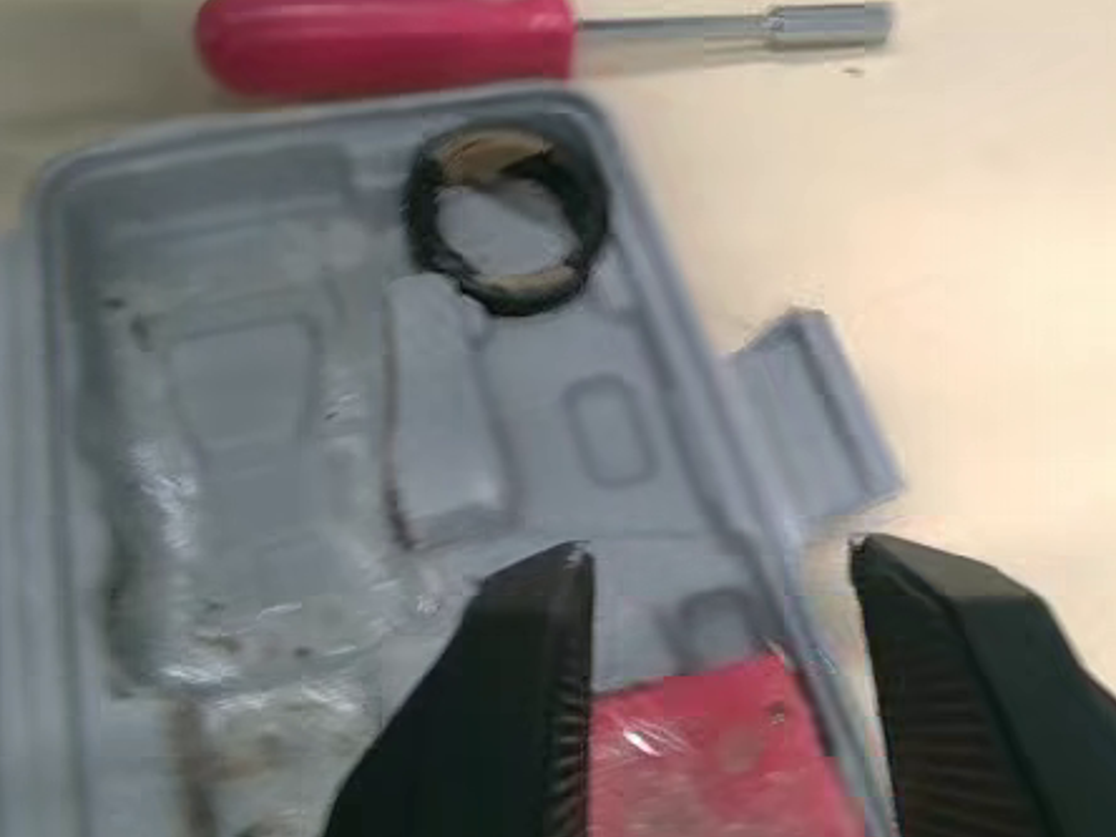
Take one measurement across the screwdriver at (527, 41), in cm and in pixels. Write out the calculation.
Real size ~ 18.4 cm
Edges: (197, 41), (886, 41)
Size in the image = 886 - 197 = 689 px
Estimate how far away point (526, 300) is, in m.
0.21
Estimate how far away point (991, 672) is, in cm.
6.8
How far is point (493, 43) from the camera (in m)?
0.24
